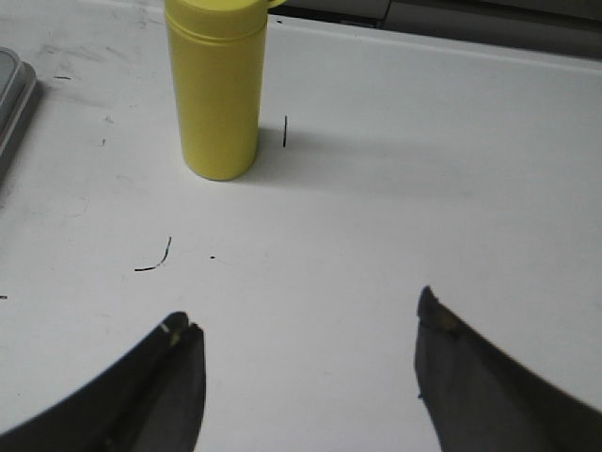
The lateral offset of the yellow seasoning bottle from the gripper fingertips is 2.0in left.
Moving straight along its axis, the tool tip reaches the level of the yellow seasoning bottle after 7.5in.
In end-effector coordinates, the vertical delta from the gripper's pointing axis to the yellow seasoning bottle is 2.9in up.
